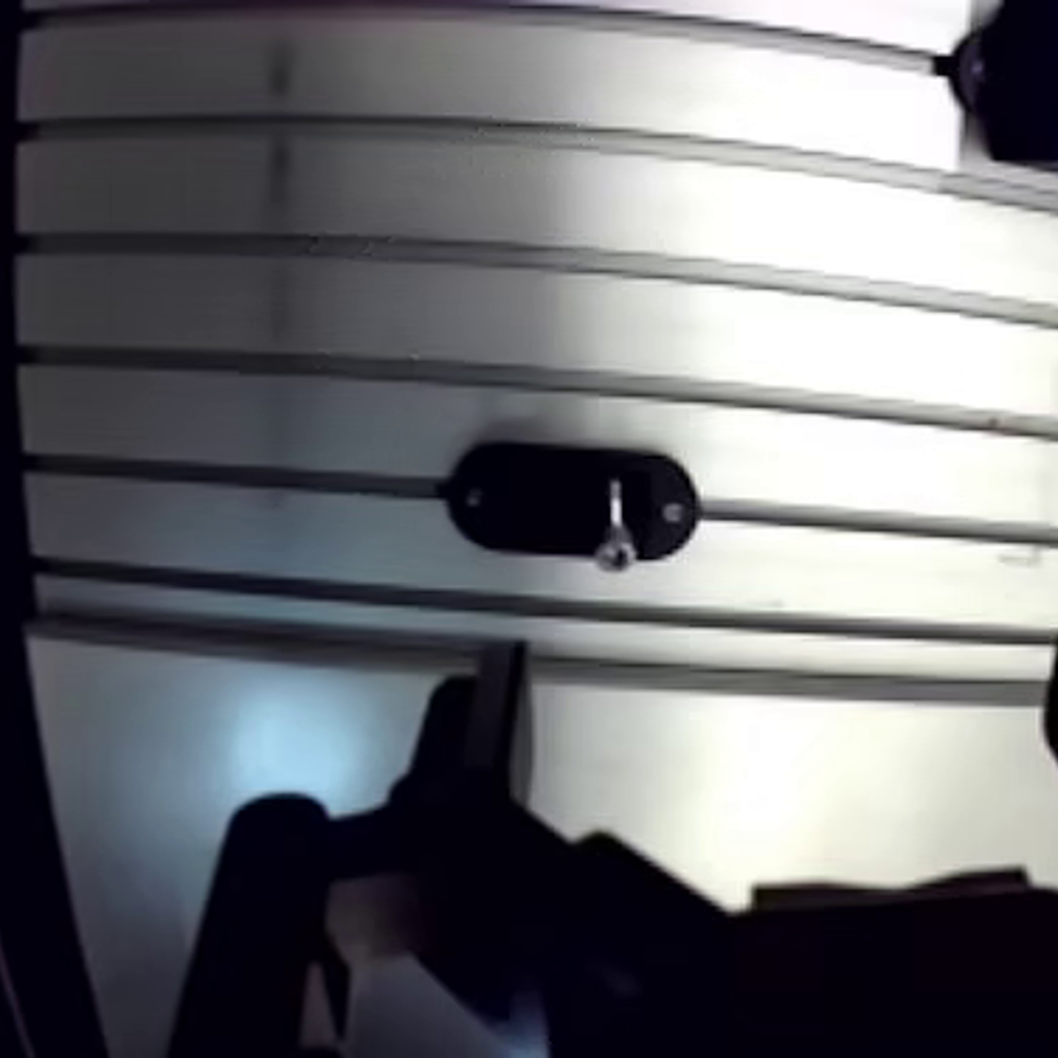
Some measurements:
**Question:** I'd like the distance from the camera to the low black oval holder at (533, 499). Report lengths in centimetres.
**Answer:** About 44.4 centimetres

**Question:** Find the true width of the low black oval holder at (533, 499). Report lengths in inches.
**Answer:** About 1.8 inches

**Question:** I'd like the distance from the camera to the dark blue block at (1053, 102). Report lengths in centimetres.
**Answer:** About 35.1 centimetres

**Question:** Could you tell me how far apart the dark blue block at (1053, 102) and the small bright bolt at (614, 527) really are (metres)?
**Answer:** About 0.234 metres

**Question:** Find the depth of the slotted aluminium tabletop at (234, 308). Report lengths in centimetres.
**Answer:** About 42.5 centimetres

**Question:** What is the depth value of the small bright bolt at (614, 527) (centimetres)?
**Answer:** About 41.5 centimetres

